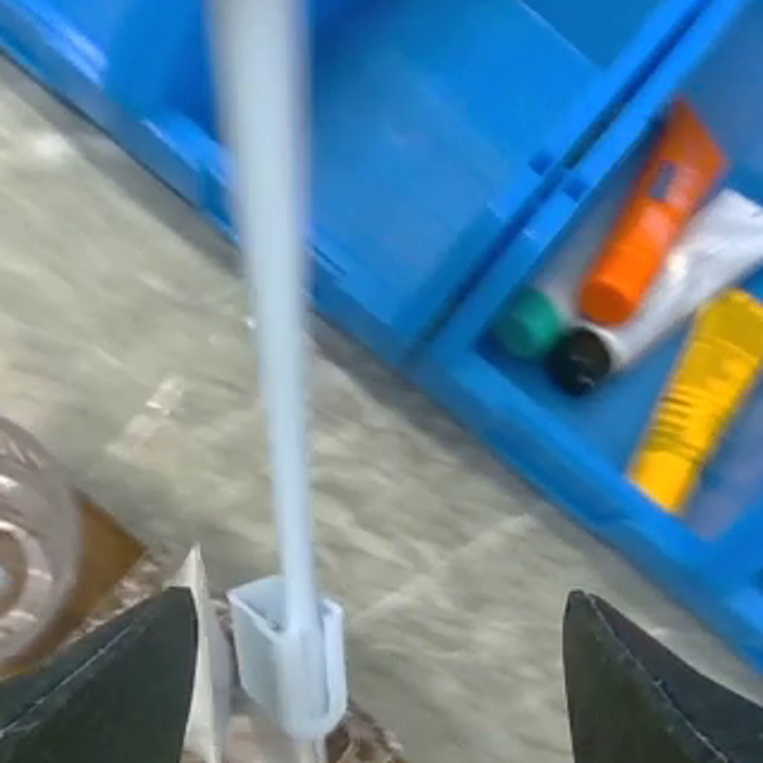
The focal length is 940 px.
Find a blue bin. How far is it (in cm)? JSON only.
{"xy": [473, 60], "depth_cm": 48.6}
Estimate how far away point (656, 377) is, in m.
0.471
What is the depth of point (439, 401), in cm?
42.1
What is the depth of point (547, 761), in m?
0.423
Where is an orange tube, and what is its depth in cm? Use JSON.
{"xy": [685, 168], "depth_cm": 46.3}
